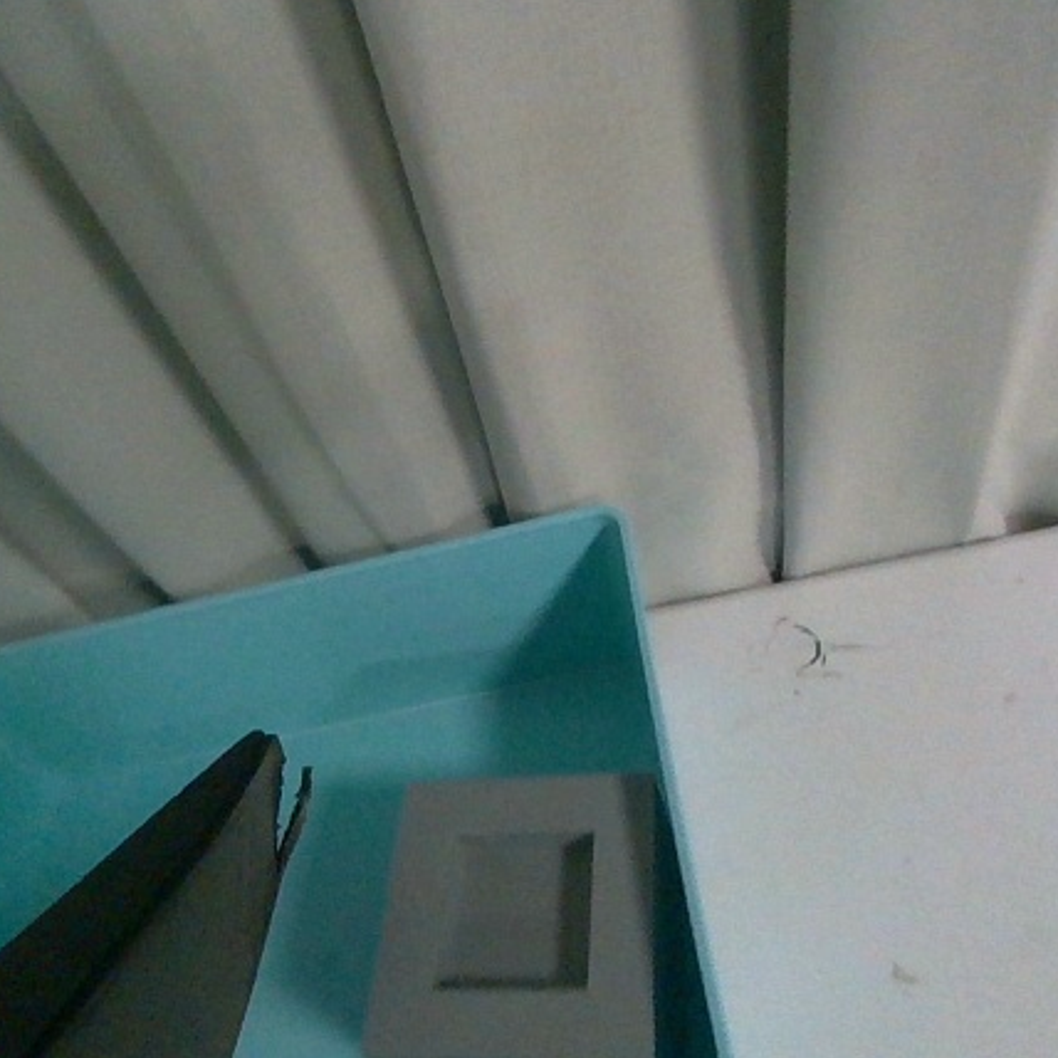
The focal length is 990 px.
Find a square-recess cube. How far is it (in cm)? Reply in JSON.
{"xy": [515, 923], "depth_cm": 30.8}
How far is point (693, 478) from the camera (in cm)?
39.6
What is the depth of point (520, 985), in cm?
29.5
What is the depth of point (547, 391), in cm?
33.9
